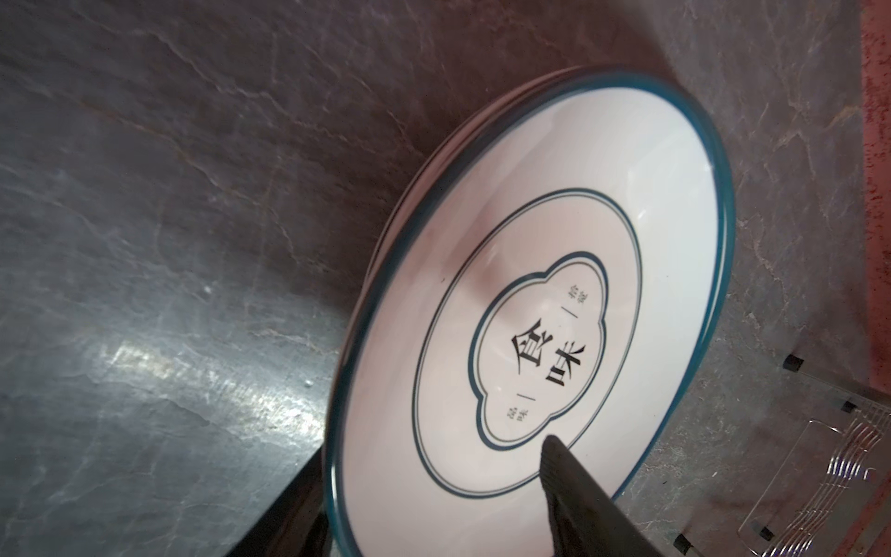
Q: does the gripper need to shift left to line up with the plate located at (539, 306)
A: no
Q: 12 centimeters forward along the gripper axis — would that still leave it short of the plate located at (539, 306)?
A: no
